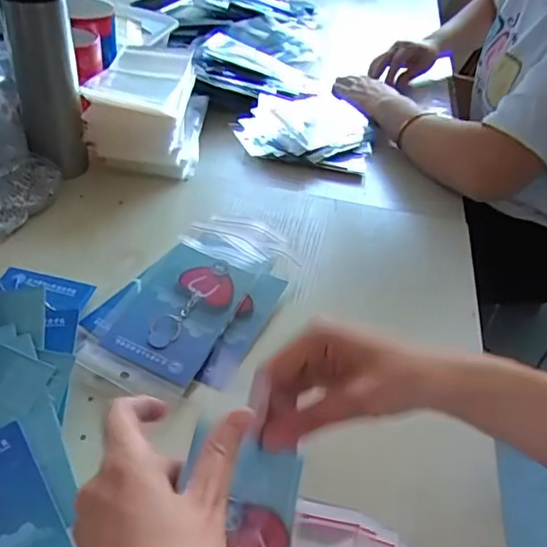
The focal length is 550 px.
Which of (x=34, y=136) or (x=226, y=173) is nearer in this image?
(x=34, y=136)

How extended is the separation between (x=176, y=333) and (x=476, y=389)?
0.239m

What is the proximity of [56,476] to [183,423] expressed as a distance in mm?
99

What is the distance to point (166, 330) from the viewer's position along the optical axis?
1.493ft

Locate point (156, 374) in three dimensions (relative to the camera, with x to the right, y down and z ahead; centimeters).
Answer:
(-9.3, 8.0, 42.9)

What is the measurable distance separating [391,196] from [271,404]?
47.3 centimetres

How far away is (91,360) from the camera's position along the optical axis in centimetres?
42.6

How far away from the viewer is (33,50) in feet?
1.901

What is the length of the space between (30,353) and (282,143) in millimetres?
499

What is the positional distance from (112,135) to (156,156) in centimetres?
5.6

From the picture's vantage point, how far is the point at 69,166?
0.671 meters

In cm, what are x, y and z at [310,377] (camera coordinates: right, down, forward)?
(2.2, 6.3, 33.0)

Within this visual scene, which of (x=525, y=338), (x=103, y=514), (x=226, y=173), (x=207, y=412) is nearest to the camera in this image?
(x=103, y=514)

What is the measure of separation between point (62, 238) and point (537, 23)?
72.1 cm

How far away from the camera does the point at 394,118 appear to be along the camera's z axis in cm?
94.2

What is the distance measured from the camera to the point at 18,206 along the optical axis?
0.580m

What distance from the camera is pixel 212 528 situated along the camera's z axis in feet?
0.736

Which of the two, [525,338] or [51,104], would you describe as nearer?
[51,104]

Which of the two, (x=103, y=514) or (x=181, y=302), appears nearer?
(x=103, y=514)

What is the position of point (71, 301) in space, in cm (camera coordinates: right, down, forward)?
(-17.5, 2.5, 47.3)

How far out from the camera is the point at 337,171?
0.769 metres

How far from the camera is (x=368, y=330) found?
0.334 metres

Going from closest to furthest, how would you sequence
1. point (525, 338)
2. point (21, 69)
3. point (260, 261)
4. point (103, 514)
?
point (103, 514) → point (260, 261) → point (21, 69) → point (525, 338)
